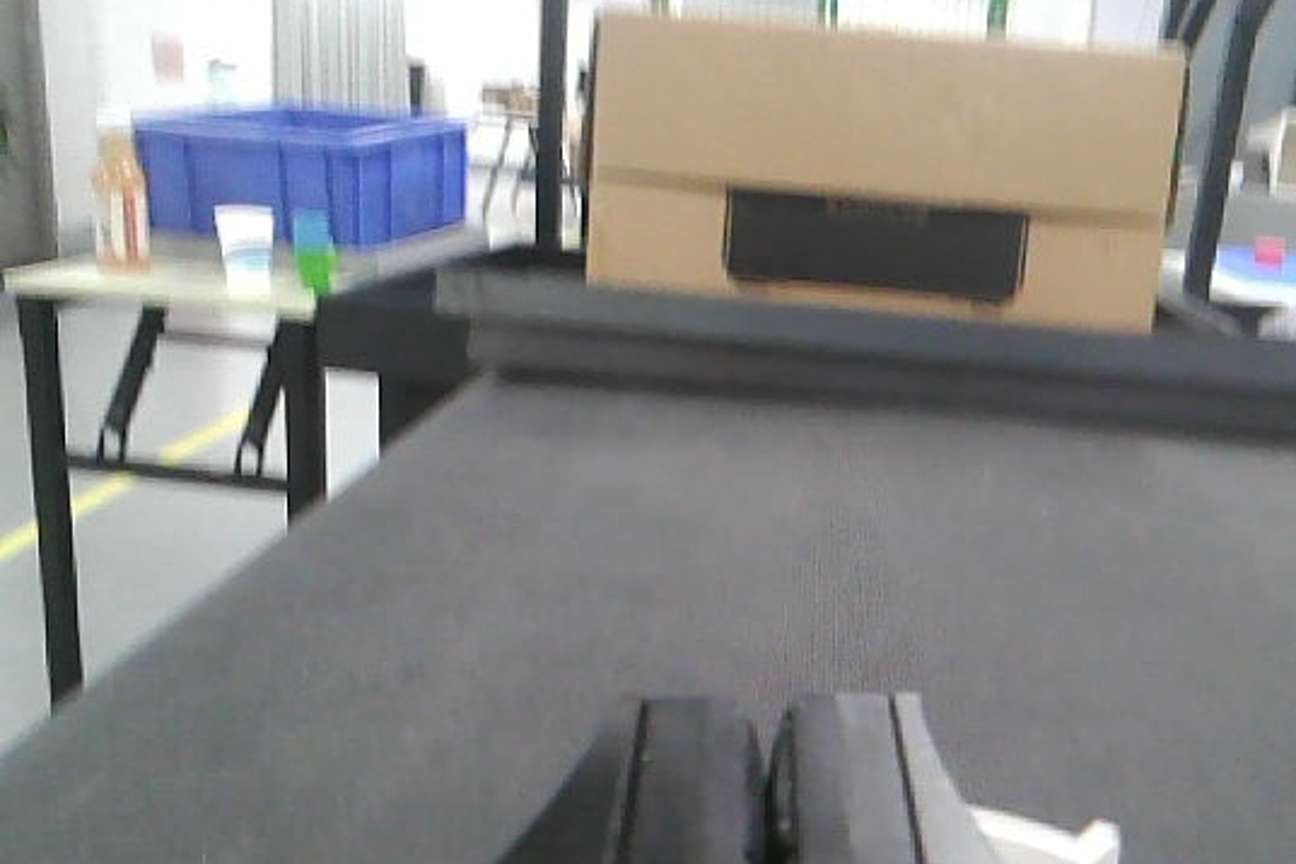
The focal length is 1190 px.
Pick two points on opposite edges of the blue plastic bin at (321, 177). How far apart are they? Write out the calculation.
True size ≈ 47.4 cm
Opposite edges: (144, 169), (467, 185)
Apparent size = √((467 − 144)² + (185 − 169)²) = 323 px
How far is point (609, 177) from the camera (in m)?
0.960
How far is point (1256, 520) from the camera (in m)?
0.761
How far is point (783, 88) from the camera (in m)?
0.930
